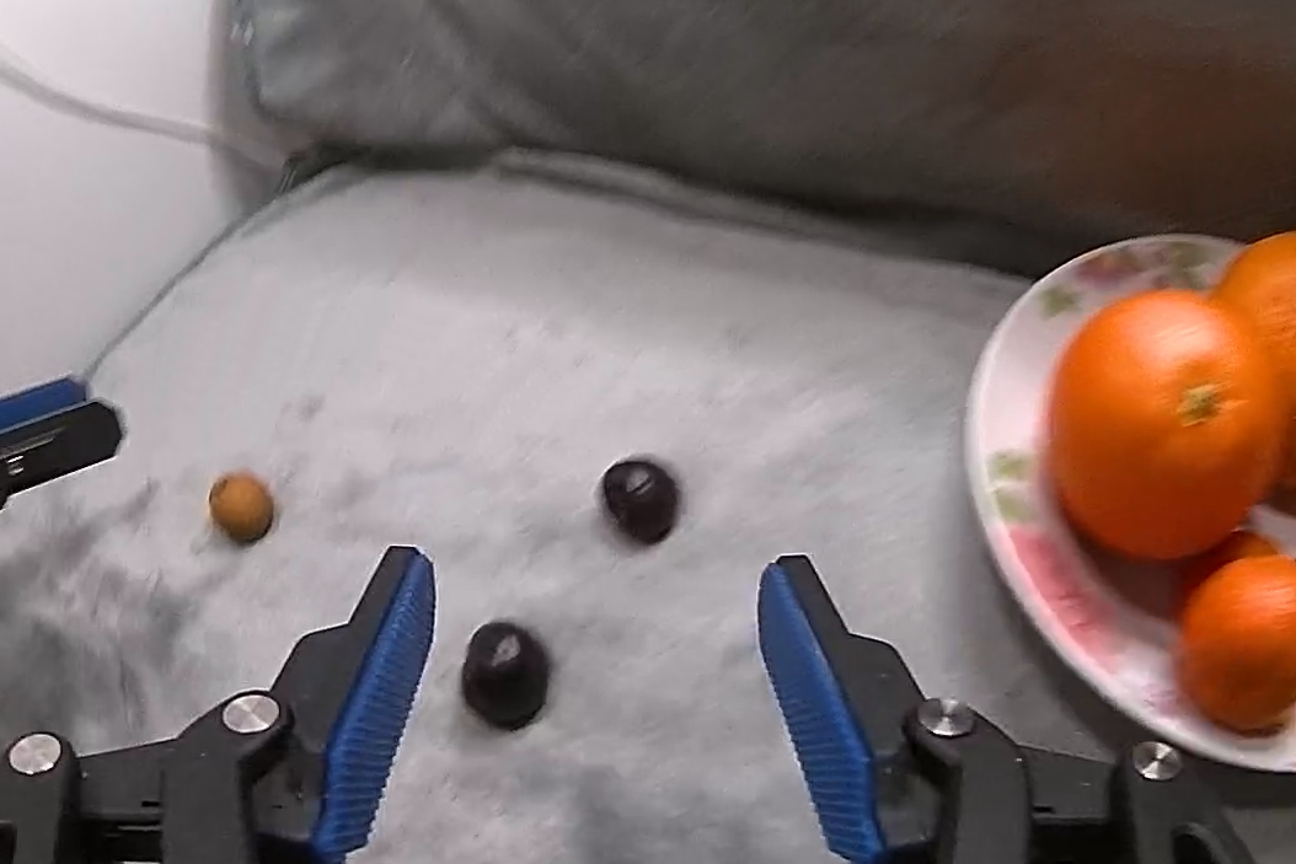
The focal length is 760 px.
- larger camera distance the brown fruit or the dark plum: the brown fruit
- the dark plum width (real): 23 mm
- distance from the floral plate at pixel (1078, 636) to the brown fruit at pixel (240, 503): 265 mm
